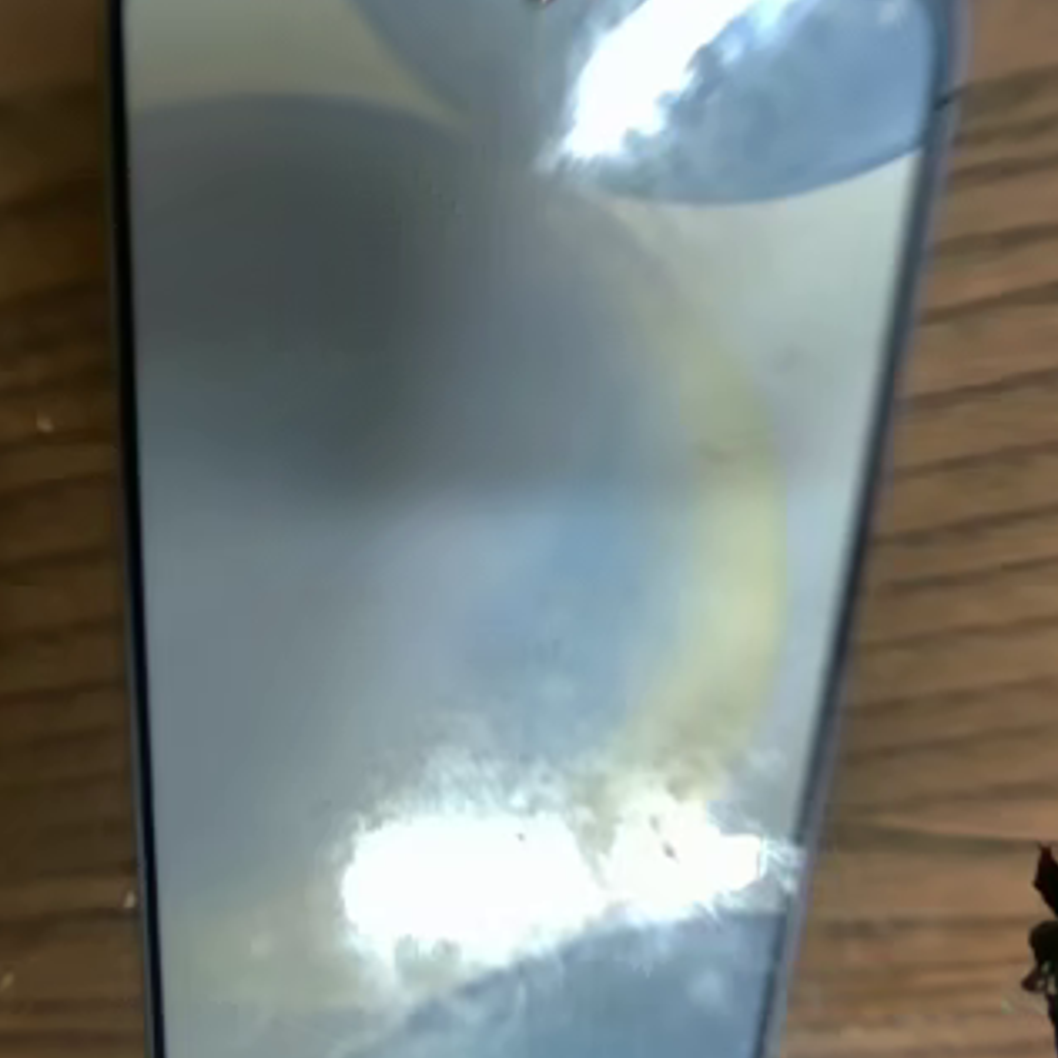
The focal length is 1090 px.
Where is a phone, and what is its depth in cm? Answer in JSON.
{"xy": [527, 175], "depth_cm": 9.8}
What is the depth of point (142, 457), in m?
0.105
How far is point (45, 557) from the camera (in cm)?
11.6
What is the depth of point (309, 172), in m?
0.097
